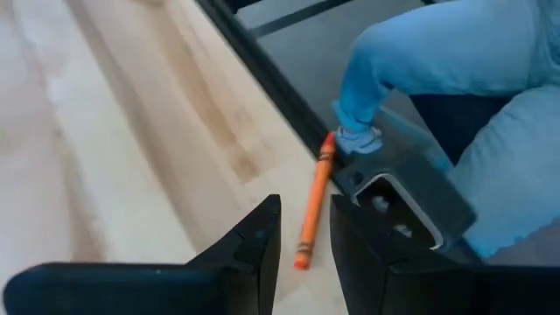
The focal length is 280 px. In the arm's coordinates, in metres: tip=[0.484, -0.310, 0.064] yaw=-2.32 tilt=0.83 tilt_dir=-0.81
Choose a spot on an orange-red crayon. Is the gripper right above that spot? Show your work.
Orange-red crayon: pixel (304, 253)
Going straight down, the gripper lands at: (291, 244)
Gap right in the picture ~ 0.007 m
Gap up in the picture ~ -0.006 m
Picture right, in the arm's axes = (cos(yaw), sin(yaw)) = (cos(-2.32), sin(-2.32)) = (-0.681, -0.732)
Picture up, in the arm's axes = (-sin(yaw), cos(yaw)) = (0.732, -0.681)
Move = gap right * picture right + gap up * picture up = 0.007 * (-0.681, -0.732) + (-0.006) * (0.732, -0.681) = (-0.009, -0.001) m
New position = tip + move = (0.484, -0.310) + (-0.009, -0.001) = (0.475, -0.311) m
Distance to move = sqrt((-0.009)**2 + (-0.001)**2) = 0.009 m
Lined up (within 0.02 m)? 0.009 < 0.02, so yes
